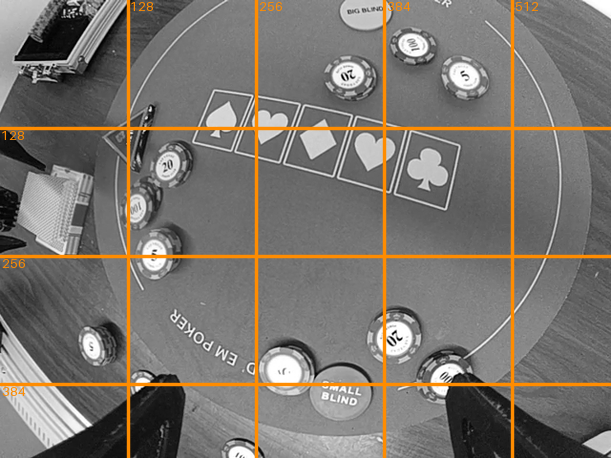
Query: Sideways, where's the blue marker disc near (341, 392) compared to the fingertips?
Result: I'd say 2.2 cm to the right.
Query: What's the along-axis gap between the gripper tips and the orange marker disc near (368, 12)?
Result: 25.3 cm ahead.
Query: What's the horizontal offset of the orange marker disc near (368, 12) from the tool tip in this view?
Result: From here, 5.2 cm to the right.
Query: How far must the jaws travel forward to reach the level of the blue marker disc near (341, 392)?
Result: About 9.4 cm along the axis.
